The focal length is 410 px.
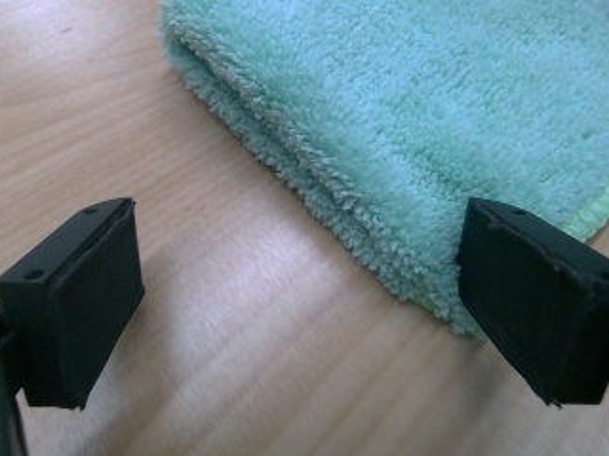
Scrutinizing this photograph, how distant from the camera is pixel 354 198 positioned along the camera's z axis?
9.5 cm

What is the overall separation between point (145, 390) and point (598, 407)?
0.105 metres

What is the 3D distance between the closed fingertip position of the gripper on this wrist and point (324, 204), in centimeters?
1.4

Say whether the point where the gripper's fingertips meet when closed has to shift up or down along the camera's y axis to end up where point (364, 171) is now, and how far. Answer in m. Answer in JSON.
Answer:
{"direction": "up", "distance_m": 0.019}

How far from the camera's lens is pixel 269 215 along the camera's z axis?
0.376 ft

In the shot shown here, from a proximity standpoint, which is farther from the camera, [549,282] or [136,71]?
[136,71]

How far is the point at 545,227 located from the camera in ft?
0.260

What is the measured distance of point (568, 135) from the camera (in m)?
0.106

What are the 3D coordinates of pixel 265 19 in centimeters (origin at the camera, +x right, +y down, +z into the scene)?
(-1.0, -5.2, 10.2)

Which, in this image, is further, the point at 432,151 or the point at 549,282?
the point at 432,151

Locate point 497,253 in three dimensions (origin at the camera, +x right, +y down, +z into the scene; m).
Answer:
(0.037, 0.005, 0.082)

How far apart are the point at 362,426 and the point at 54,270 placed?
0.235 ft

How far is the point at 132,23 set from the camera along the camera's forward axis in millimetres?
145

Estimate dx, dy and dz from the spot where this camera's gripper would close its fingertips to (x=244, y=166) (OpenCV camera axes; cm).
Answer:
(-1.9, -2.5, 0.8)

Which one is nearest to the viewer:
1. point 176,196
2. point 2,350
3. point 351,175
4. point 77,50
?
point 2,350

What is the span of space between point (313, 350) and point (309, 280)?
18mm

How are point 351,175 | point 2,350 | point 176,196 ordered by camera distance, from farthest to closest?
point 176,196 > point 351,175 > point 2,350

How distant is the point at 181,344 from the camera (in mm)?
96

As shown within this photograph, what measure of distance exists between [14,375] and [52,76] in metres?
0.108

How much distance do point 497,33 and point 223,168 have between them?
3.36 inches

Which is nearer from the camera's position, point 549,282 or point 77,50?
point 549,282

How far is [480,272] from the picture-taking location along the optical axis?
0.087 m

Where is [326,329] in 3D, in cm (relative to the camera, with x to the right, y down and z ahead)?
(0.5, 2.5, 10.2)

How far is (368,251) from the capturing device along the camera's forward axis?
109 millimetres

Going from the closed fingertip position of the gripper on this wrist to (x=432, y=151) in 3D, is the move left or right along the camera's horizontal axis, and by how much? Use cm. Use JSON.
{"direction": "right", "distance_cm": 2.9}

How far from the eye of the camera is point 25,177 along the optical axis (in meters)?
0.112

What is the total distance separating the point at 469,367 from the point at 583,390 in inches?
1.34
